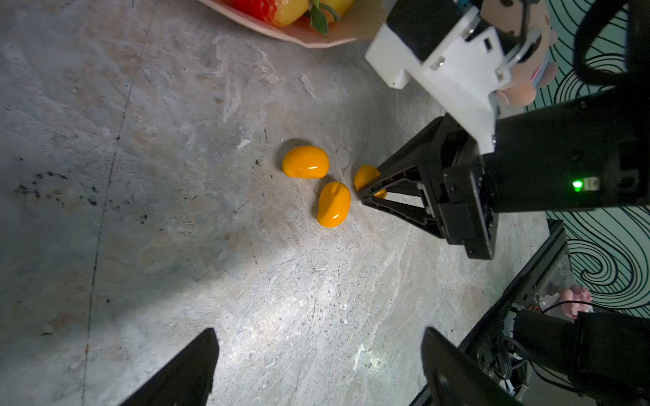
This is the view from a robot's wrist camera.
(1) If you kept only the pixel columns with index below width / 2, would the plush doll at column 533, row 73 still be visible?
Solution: no
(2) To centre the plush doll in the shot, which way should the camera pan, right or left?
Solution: right
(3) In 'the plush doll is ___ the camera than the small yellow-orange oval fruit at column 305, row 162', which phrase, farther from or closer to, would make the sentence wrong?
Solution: closer to
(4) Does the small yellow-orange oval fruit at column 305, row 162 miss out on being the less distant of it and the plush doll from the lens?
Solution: no
